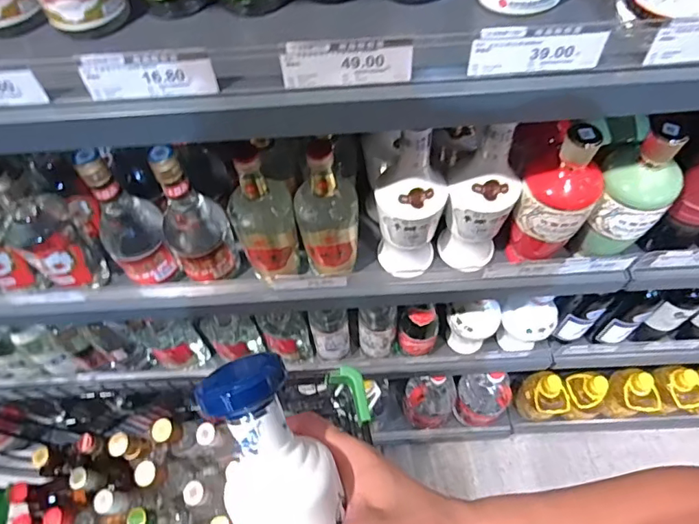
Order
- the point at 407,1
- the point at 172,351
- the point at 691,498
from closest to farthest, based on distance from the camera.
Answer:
the point at 691,498 < the point at 407,1 < the point at 172,351

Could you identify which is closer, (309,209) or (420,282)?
(309,209)

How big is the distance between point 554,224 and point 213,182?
437 millimetres

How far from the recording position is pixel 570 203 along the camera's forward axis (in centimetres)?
57.4

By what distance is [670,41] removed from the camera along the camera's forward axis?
0.383 metres

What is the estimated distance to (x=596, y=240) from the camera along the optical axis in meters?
0.655

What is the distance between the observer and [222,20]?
46.5 cm

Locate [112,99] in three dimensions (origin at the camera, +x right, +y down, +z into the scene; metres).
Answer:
(-0.192, -0.132, 0.406)

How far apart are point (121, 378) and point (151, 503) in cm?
28.1

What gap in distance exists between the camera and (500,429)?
131.1 centimetres

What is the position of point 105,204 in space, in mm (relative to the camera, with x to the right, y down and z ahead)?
(-285, -68, 588)

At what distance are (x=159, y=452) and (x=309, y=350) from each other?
318mm

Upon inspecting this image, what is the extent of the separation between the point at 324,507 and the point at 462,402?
3.368ft

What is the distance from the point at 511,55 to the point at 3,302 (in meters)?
0.718

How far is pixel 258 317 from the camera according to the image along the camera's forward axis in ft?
3.021

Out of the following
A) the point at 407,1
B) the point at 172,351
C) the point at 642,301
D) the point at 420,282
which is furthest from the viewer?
the point at 172,351

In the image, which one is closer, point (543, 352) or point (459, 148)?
point (459, 148)

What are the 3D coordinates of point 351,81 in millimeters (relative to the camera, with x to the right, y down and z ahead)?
(1, -144, 402)

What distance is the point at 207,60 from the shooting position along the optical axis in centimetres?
38.2

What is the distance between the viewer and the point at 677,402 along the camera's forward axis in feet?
3.976

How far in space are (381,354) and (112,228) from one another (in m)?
0.541

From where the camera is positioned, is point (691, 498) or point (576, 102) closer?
point (691, 498)

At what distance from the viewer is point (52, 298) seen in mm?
699
